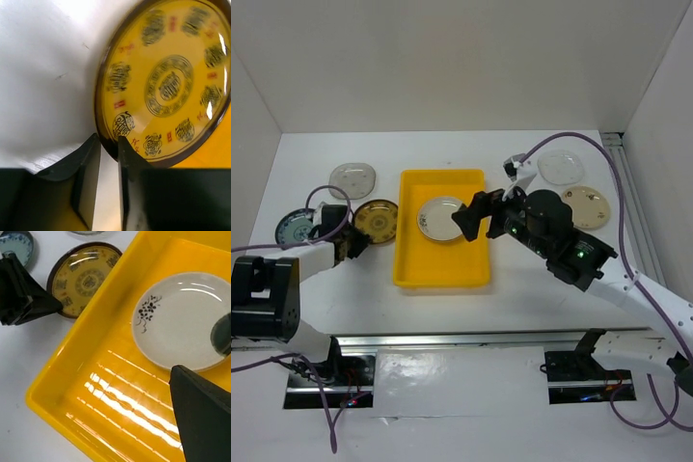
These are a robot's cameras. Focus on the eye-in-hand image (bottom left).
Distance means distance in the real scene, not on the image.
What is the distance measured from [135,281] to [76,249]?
0.14m

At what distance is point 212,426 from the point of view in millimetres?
101

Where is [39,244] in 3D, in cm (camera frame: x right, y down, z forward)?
(-15.6, -20.9, 62.8)

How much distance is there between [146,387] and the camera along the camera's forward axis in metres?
0.44

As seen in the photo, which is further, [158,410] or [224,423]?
[158,410]

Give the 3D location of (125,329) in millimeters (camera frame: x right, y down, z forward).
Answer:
(15, -27, 490)

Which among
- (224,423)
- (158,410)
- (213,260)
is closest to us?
(224,423)

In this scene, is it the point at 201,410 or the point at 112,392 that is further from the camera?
the point at 112,392

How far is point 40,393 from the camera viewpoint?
1.430 ft

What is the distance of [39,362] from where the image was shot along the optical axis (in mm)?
516

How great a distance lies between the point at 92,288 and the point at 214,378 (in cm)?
24.9

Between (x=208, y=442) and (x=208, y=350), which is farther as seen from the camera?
(x=208, y=350)

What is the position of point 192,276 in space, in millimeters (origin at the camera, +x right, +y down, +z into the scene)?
(111, -101, 459)

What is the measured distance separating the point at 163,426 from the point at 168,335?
125 mm

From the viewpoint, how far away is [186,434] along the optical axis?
0.418 feet

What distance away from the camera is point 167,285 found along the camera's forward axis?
0.47m

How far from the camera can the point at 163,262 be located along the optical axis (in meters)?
0.52

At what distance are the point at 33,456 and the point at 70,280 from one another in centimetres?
30.2

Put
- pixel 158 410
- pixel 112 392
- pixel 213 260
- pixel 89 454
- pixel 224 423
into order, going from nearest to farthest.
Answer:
pixel 224 423 < pixel 89 454 < pixel 158 410 < pixel 112 392 < pixel 213 260

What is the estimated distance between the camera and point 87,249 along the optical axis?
0.56 m

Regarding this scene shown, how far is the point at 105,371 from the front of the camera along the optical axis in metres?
0.47

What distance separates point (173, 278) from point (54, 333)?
8.48 inches

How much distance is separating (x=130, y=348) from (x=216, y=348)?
0.398ft
